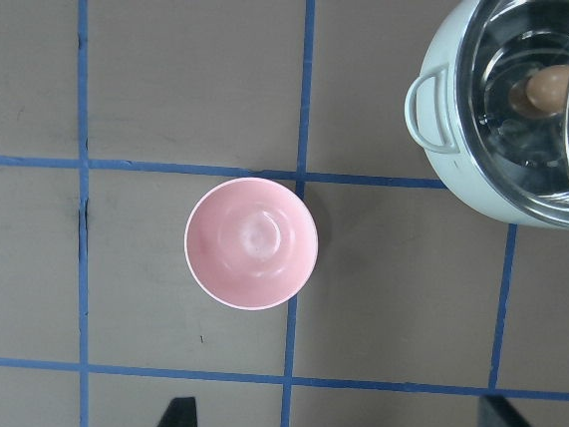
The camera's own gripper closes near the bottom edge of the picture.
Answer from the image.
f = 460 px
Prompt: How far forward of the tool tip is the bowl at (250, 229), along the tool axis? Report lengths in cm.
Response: Roughly 35.4 cm ahead of the tips.

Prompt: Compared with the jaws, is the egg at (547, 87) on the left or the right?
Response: Right, judging by the image.

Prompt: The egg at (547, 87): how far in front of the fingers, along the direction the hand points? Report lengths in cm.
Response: About 27.9 cm, forward only.

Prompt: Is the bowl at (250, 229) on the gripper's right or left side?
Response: Left, no doubt.

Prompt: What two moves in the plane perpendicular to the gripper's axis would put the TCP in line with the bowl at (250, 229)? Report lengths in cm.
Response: Shift 6.6 cm left and 3.2 cm up.

